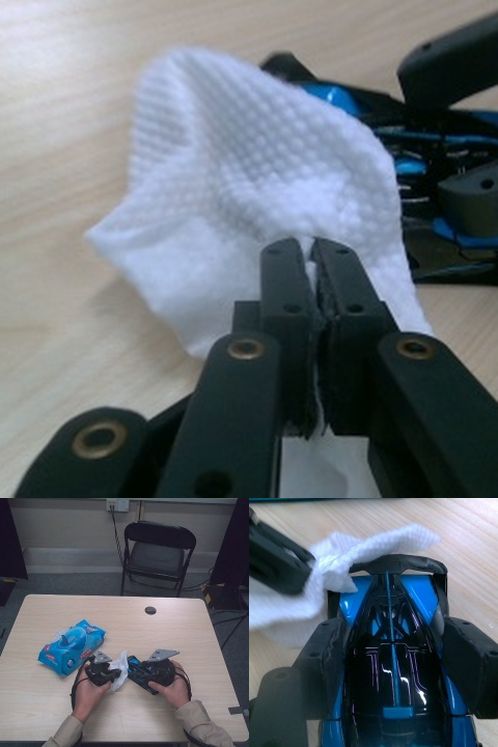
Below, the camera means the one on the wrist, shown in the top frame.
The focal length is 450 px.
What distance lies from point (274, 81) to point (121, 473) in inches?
3.37

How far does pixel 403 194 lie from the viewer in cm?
12.7

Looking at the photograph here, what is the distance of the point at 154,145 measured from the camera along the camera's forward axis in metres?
0.110

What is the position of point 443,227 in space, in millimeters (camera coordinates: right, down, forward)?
(55, -6, 126)

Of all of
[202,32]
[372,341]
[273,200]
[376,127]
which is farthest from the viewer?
[202,32]

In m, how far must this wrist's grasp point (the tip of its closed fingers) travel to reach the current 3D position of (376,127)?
0.055

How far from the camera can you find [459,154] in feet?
0.426

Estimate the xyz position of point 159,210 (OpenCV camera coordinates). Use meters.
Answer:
(-0.020, -0.008, 0.098)

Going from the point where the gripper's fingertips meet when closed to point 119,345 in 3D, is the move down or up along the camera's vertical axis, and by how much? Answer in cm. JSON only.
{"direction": "down", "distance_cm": 1.8}

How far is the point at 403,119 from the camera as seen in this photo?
139 mm

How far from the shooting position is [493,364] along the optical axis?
13.5 cm

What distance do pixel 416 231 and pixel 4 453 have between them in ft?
0.377

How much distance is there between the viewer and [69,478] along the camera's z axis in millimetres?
44

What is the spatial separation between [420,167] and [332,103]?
0.034m

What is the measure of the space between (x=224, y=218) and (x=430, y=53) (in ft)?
0.302

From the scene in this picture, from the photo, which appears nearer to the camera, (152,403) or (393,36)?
(152,403)

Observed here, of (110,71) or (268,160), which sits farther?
(110,71)

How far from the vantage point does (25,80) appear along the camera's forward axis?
0.521ft

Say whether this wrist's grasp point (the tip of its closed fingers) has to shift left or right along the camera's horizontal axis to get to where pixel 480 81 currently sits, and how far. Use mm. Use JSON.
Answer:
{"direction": "right", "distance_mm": 63}

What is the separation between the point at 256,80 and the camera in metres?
0.103

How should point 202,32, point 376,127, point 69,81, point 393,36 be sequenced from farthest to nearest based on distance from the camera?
point 393,36
point 202,32
point 69,81
point 376,127

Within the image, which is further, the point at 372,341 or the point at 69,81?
the point at 69,81

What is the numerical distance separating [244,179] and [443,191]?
0.053m

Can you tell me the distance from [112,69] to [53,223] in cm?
7.2

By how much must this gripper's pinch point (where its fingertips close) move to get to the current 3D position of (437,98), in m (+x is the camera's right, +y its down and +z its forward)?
(0.050, -0.057, 0.036)

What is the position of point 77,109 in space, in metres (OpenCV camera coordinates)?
(-0.059, -0.049, 0.156)

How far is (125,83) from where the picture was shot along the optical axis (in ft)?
0.549
